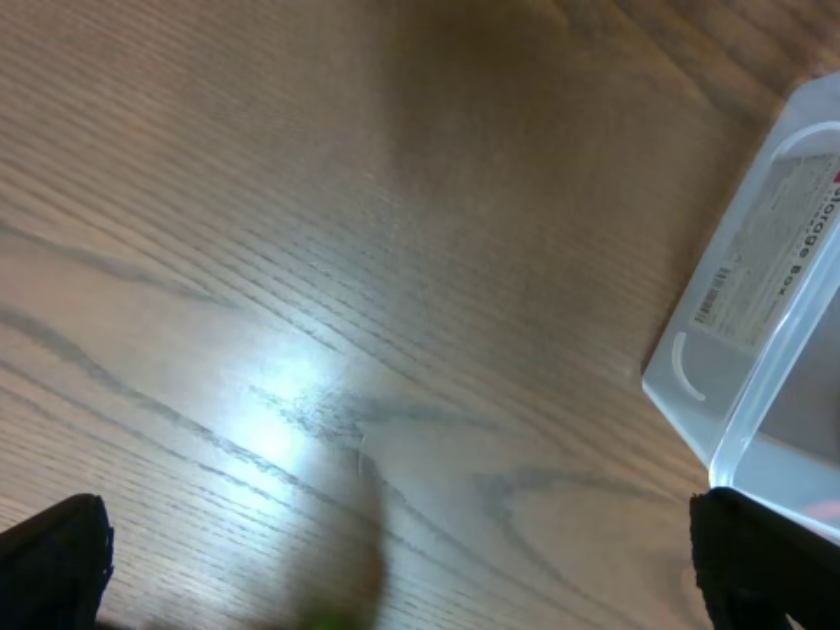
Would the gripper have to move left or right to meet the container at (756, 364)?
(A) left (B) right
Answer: (B) right
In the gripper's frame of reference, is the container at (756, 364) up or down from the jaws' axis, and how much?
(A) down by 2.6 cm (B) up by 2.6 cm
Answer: (A) down by 2.6 cm
